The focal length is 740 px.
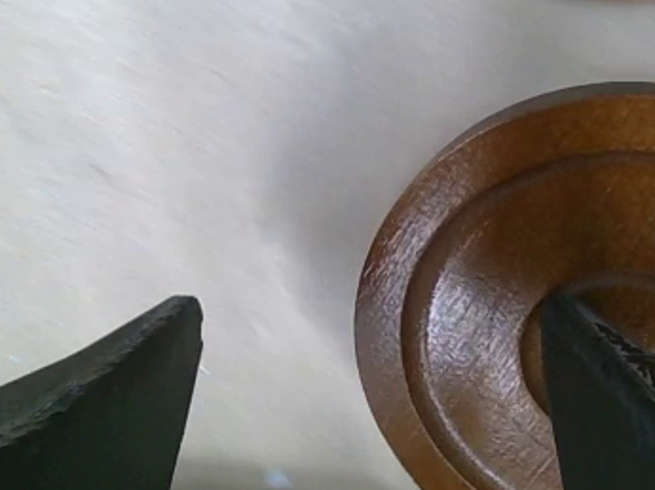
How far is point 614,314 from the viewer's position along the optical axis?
0.14 meters

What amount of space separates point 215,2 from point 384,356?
0.266ft

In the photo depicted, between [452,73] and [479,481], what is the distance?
0.09 meters

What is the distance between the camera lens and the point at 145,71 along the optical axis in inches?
6.54

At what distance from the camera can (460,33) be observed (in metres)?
0.14

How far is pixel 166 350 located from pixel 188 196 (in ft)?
0.17

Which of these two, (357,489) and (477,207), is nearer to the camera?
(477,207)

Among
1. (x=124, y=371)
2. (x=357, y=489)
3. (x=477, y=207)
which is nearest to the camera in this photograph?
(x=124, y=371)

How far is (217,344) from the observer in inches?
7.44

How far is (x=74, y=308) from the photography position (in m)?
0.20

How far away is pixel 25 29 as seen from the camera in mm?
174

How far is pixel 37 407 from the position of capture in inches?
3.76

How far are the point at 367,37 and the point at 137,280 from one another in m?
0.09

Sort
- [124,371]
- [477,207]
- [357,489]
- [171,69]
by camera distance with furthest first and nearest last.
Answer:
[357,489] > [171,69] > [477,207] > [124,371]

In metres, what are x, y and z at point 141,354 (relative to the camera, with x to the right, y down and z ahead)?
(-0.029, 0.017, 0.120)

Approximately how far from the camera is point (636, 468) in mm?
88

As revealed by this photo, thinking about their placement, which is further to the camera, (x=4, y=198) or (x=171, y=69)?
(x=4, y=198)

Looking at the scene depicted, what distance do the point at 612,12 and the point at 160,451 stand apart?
0.11 metres

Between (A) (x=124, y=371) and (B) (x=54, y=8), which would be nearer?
(A) (x=124, y=371)

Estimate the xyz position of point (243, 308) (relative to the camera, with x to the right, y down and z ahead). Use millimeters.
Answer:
(-19, 15, 181)

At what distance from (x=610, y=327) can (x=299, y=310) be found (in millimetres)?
76

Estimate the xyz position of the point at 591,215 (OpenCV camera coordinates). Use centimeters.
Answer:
(4.8, -0.5, 12.9)

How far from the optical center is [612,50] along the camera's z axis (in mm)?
127
